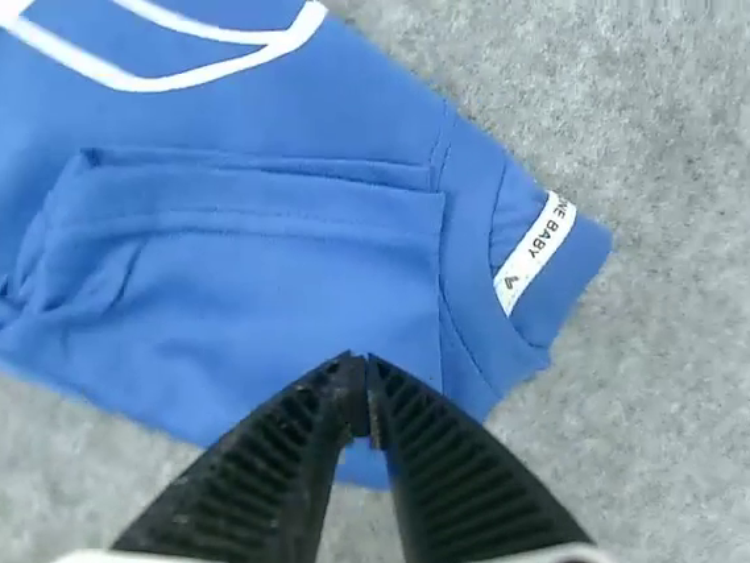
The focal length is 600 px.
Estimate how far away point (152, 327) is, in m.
0.18
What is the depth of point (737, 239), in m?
0.23
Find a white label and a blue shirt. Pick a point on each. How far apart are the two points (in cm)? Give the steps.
White label: pixel (547, 234), depth ≈ 18.6 cm
Blue shirt: pixel (222, 198), depth ≈ 17.3 cm
Offset across the image ≈ 9.8 cm
Depth offset = 18.6 - 17.3 = 1.3 cm
Straight-line distance = √(offset across the image² + depth offset²) = √(9.8² + 1.3²) = 9.9 cm
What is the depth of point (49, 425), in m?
0.18
